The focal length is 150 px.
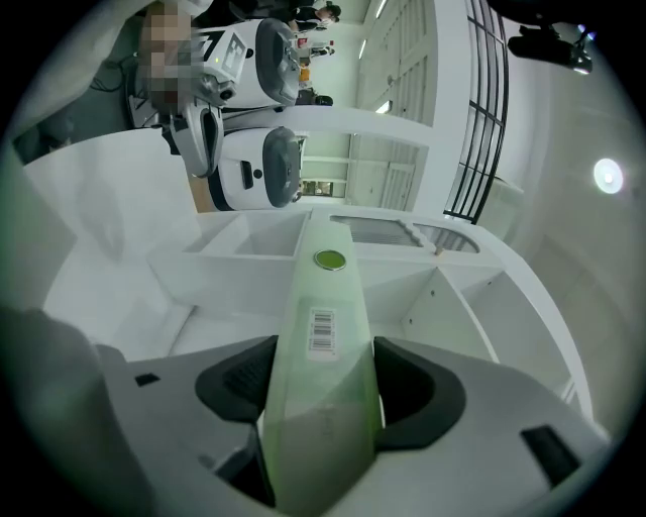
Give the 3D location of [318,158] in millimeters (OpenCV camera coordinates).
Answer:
(-219, -3085, 4166)

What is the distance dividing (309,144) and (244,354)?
5.222 m

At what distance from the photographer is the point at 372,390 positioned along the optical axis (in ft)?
0.240

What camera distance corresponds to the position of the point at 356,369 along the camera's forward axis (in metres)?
0.082

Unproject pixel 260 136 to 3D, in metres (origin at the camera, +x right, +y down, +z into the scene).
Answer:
(-0.354, -0.668, 0.666)

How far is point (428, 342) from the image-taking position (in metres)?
0.302

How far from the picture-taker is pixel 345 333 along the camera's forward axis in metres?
0.099

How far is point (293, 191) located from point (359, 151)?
10.975ft

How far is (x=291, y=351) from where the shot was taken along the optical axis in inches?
3.47

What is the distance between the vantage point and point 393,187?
7.693 ft

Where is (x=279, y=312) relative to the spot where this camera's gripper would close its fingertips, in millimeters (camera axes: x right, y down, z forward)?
(-132, 108, 326)

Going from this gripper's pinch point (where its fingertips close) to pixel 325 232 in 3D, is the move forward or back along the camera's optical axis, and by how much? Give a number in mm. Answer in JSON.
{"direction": "forward", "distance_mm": 67}

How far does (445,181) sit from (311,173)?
4.207 meters

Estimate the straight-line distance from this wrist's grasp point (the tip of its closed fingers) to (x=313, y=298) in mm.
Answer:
24

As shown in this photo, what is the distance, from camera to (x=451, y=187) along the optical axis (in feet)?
4.629

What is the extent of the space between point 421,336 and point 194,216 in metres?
0.915

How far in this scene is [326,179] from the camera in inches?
185.51

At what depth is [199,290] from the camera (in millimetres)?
375

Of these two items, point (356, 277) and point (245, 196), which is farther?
point (245, 196)

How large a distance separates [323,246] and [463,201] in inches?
104.13

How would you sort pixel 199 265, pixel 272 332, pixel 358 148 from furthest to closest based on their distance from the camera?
pixel 358 148, pixel 272 332, pixel 199 265

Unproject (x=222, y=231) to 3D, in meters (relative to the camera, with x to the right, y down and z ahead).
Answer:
(-0.308, -0.081, 0.402)

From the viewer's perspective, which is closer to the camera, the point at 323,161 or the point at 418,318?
the point at 418,318

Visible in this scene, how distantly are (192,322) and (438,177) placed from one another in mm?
2298

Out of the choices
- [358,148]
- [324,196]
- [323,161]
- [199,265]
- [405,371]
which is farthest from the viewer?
[324,196]

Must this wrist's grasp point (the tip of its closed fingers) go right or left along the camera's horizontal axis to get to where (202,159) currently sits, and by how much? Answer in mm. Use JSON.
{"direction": "left", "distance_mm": 140}

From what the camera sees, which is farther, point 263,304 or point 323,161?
point 323,161
